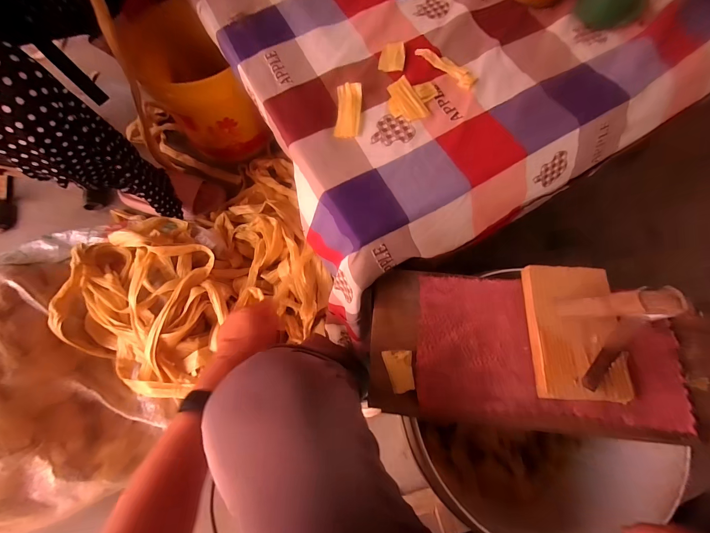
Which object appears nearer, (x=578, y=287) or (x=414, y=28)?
(x=578, y=287)

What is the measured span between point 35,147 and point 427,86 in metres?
0.513

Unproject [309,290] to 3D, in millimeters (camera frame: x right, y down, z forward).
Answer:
(-85, 46, 608)

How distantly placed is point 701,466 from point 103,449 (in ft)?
2.645

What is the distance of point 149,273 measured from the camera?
59.0cm

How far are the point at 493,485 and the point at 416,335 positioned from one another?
0.255m

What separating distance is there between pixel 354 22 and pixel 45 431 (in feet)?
2.435

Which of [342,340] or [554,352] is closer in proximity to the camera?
[554,352]

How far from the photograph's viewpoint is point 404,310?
0.372 metres

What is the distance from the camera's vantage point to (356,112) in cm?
36.0

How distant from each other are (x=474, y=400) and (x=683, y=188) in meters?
1.070

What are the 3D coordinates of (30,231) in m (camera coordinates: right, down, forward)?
(-0.816, -0.087, 0.806)

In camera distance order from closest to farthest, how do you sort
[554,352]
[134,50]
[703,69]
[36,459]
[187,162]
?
[554,352]
[703,69]
[36,459]
[134,50]
[187,162]

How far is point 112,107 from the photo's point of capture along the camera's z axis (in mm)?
931

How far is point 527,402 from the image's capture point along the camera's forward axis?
1.105 ft

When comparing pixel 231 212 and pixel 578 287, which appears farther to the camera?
pixel 231 212

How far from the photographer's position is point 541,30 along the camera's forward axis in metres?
0.411

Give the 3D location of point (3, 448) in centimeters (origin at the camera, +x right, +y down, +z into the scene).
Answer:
(-49.7, 25.7, 45.3)

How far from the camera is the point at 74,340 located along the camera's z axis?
0.540m

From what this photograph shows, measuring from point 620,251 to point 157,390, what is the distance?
1.011 meters

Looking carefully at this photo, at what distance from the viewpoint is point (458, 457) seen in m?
0.465

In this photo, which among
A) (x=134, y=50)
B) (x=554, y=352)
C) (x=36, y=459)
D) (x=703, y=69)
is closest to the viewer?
(x=554, y=352)

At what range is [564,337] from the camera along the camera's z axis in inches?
13.53
